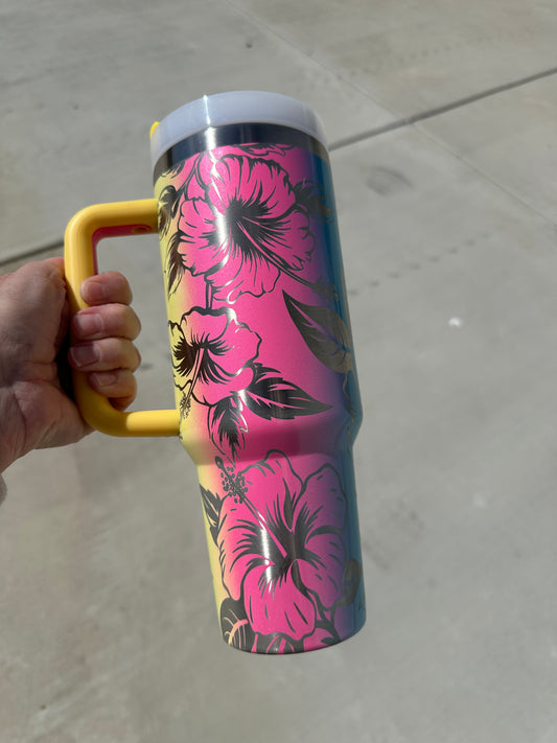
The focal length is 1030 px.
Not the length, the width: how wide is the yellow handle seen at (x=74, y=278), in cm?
5.9
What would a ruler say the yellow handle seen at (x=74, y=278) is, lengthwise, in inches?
4.5
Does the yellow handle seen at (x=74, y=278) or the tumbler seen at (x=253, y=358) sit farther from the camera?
yellow handle
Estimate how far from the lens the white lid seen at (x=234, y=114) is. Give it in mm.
481
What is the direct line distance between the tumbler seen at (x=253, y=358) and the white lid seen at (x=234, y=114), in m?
0.117
